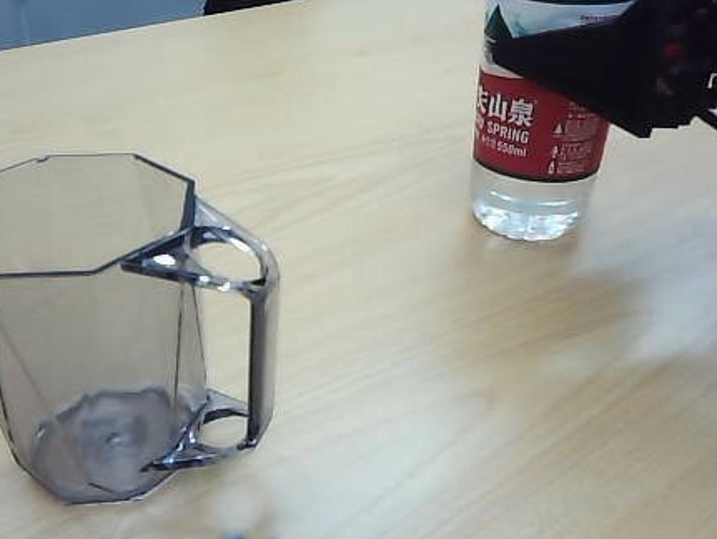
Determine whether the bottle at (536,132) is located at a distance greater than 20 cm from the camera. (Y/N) Y
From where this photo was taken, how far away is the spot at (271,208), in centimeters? About 44.2 cm.
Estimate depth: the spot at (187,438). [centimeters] The depth is 26.5 cm.
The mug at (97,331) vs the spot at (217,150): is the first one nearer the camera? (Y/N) Y
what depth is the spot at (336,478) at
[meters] Looks like 0.277 m.
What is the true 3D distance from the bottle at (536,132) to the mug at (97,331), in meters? Just about 0.244 m.
